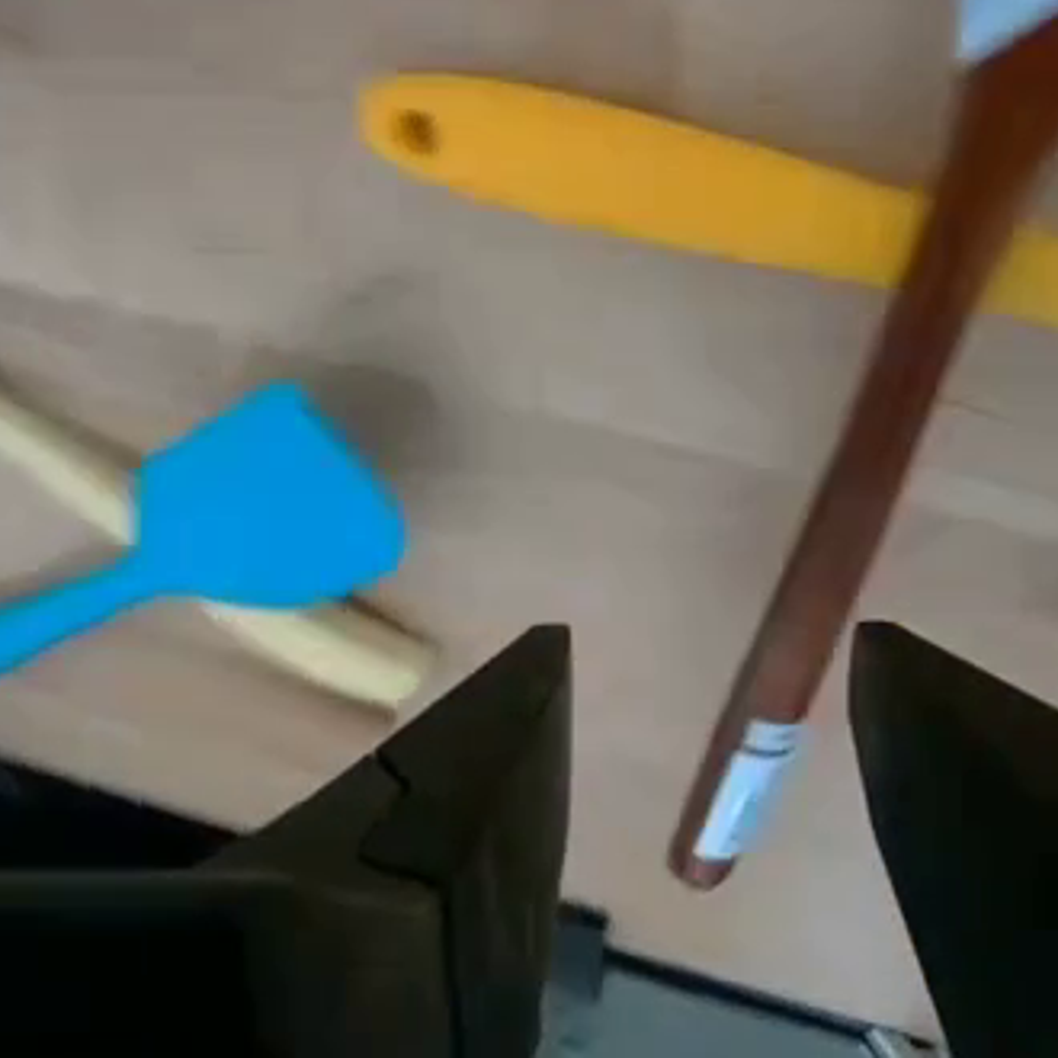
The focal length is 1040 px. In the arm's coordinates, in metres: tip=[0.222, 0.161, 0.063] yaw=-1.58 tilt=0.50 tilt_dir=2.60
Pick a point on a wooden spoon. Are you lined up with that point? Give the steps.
Wooden spoon: at (924, 354)
Spot straight below the gripper: (792, 329)
Error right in the image: about 0.017 m
Error up in the image: about 0.010 m, ignoring height (the point only appears below the landing spot because of the viewpoint)
Image right, in the arm's axes = (cos(yaw), sin(yaw)) = (cos(-1.58), sin(-1.58)) = (-0.009, -1.000)
Image up, in the arm's axes = (-sin(yaw), cos(yaw)) = (1.000, -0.009)
Move = error right * image right + error up * image up = 0.017 * (-0.009, -1.000) + 0.010 * (1.000, -0.009) = (0.010, -0.017) m
Target = tip + move = (0.222, 0.161) + (0.010, -0.017) = (0.232, 0.144) m
Length of the move = sqrt(0.010^2 + (-0.017)^2) = 0.01972 m
Lined up (within 0.02 m)? 0.01972 < 0.02, so yes
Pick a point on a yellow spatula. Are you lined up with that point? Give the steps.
Yellow spatula: at (864, 209)
Spot straight below the gripper: (792, 329)
Error right in the image: about 0.007 m
Error up in the image: about 0.025 m
Image right, in the arm's axes = (cos(yaw), sin(yaw)) = (cos(-1.58), sin(-1.58)) = (-0.009, -1.000)
Image up, in the arm's axes = (-sin(yaw), cos(yaw)) = (1.000, -0.009)
Move = error right * image right + error up * image up = 0.007 * (-0.009, -1.000) + 0.025 * (1.000, -0.009) = (0.025, -0.007) m
Target = tip + move = (0.222, 0.161) + (0.025, -0.007) = (0.247, 0.154) m
Length of the move = sqrt(0.025^2 + (-0.007)^2) = 0.026 m
Lined up (within 0.02 m)? 0.026 >= 0.02, so no
